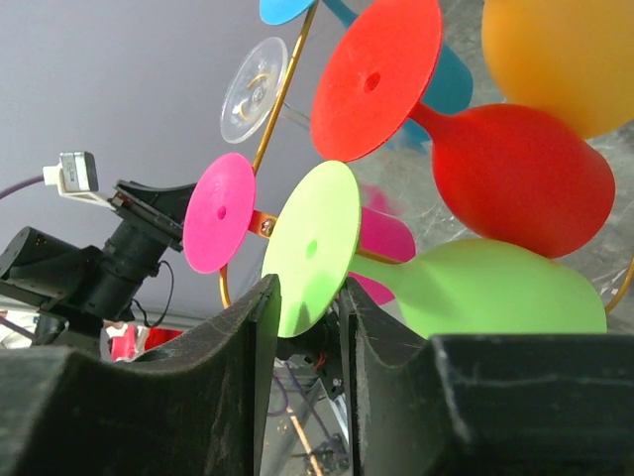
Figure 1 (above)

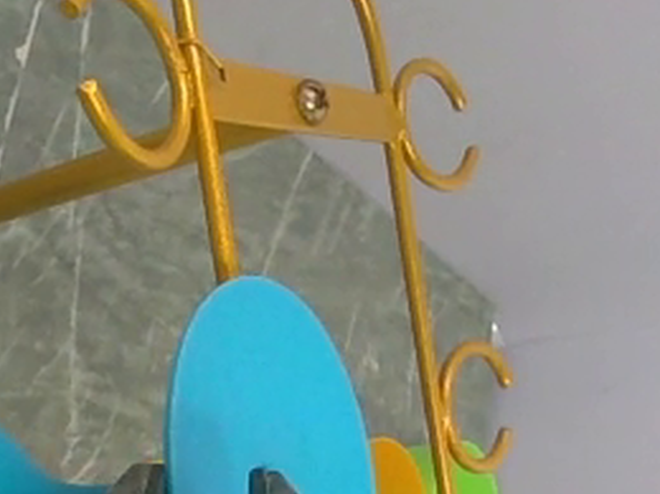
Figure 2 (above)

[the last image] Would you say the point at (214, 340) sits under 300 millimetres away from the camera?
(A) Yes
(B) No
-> A
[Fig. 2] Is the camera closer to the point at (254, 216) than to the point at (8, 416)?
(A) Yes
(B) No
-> B
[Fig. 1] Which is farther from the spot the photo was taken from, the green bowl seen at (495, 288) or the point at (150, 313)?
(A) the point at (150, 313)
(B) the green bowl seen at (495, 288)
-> A
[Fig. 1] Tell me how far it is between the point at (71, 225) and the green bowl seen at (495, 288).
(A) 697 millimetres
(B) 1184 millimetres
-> A
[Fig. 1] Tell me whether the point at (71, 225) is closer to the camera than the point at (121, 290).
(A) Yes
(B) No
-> B
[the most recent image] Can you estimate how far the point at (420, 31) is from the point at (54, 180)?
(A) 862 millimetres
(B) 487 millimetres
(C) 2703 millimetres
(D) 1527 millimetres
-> B
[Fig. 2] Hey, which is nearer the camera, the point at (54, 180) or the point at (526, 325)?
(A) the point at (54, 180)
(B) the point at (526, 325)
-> A
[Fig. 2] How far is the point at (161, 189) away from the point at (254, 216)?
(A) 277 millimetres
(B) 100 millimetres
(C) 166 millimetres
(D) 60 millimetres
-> B
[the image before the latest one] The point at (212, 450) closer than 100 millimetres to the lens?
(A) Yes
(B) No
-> A
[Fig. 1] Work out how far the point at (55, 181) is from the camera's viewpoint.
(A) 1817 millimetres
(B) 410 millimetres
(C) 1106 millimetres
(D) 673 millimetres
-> B
